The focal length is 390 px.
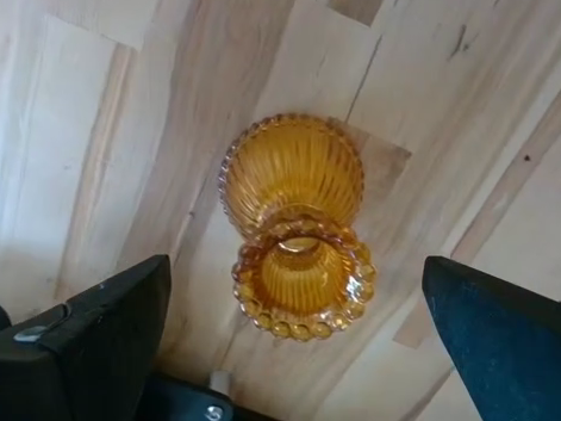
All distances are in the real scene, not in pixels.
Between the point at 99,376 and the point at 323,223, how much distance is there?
64 mm

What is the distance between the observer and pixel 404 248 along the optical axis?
20.0 centimetres

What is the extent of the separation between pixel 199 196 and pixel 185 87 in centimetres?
5.2

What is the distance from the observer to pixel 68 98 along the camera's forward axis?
0.17 m

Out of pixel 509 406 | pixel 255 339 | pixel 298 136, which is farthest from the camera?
pixel 255 339

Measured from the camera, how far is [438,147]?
182mm

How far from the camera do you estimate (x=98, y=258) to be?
0.20 meters

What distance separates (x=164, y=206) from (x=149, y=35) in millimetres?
79

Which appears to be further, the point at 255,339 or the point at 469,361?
the point at 255,339

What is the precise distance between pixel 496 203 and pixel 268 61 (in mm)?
128

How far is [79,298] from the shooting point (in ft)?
0.25

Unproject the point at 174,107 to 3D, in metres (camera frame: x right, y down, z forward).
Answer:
(-0.049, -0.047, 0.175)

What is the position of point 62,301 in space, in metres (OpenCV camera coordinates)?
(-0.124, 0.051, 0.212)

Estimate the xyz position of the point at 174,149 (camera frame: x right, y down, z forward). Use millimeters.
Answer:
(-51, -29, 182)

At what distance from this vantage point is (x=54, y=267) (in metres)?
0.20

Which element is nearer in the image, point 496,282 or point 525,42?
point 496,282

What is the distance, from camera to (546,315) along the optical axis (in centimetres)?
7.3

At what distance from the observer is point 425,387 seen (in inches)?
9.21

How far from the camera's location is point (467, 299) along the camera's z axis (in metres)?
0.09

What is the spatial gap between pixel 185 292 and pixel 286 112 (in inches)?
4.36

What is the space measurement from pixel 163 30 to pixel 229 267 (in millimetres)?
118

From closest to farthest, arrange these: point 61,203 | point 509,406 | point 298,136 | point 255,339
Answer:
point 509,406
point 298,136
point 61,203
point 255,339

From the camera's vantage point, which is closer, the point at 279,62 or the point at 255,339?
the point at 279,62
